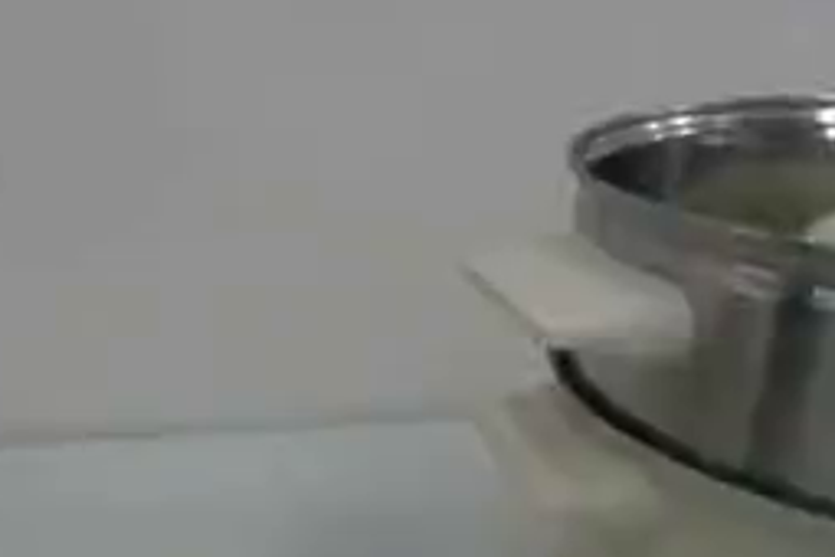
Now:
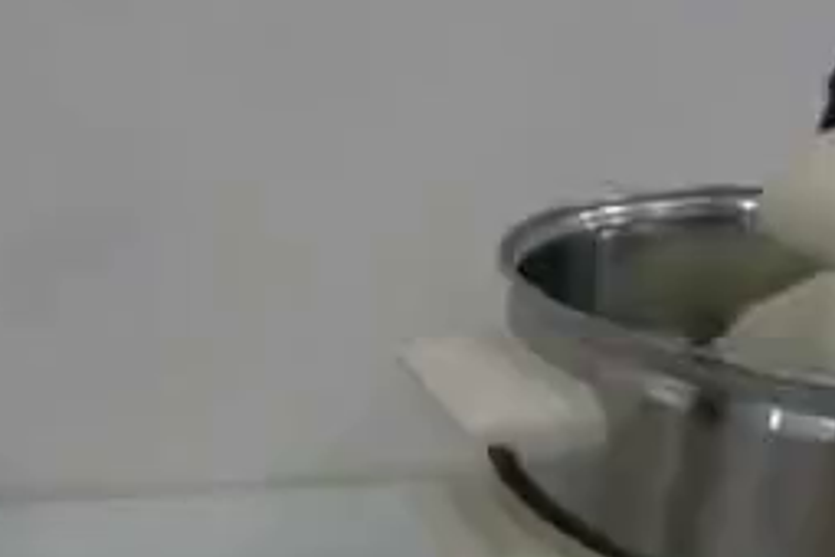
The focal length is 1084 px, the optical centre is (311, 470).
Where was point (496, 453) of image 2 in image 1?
[565, 366]
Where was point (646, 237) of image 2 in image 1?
[718, 147]
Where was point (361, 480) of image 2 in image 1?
[396, 419]
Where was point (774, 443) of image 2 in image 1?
out of view
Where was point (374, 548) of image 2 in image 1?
[413, 486]
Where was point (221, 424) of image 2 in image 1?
[252, 362]
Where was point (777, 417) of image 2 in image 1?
out of view
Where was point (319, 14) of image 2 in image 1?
out of view
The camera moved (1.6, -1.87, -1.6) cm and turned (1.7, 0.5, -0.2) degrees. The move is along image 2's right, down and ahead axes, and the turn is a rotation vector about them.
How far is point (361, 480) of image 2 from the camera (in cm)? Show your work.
Same point in image 1: (396, 419)
Lens distortion: small
With the camera's turn undone = (396, 419) rotated by (-1.7, -0.5, 0.2) degrees = (387, 452)
Parallax in y = 452 - 480 = -28 px
Pixels from centre = 452 - 470 = -18 px
Depth = (focal length × move down - pixels from centre × move ahead) / parallax = (1084 × (-1.87) - (-18) × (-1.6)) / (-28) = (-2027.08 - 28.8) / (-28) = -2055.88 / (-28) = 73.4 cm
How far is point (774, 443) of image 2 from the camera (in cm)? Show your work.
Same point in image 1: out of view, so can't triangulate
Estimated depth ≈ 28.3 cm
